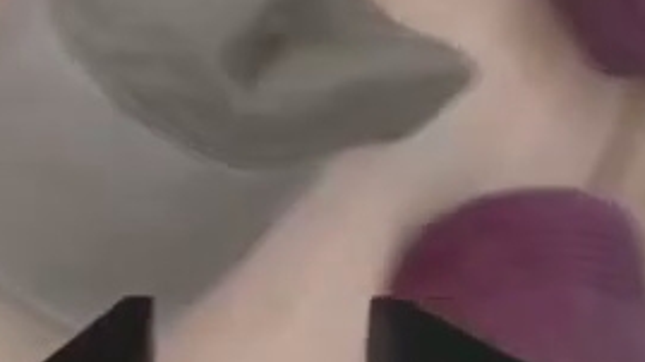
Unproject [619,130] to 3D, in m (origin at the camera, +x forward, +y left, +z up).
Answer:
(0.412, -0.144, 0.024)

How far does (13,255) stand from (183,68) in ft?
0.311

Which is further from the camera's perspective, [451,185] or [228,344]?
[451,185]

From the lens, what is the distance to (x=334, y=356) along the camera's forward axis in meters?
0.332

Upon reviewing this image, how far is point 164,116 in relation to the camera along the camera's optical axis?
271 millimetres

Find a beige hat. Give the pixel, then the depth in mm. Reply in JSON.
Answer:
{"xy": [169, 123], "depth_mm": 272}

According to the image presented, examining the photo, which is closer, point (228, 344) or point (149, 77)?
point (149, 77)

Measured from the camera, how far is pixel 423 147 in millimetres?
369

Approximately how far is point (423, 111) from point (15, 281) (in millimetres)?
178

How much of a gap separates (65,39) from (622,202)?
27.6cm

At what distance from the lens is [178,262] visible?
0.297 meters

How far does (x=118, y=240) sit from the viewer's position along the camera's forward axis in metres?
0.277

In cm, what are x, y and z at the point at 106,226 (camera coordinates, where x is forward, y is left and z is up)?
(27.4, 7.9, -1.7)

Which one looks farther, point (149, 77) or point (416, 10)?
point (416, 10)

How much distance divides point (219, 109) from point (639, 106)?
0.242 metres

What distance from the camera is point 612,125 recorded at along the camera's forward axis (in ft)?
1.347

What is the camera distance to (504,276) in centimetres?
32.2

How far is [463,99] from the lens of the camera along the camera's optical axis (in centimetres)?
38.2
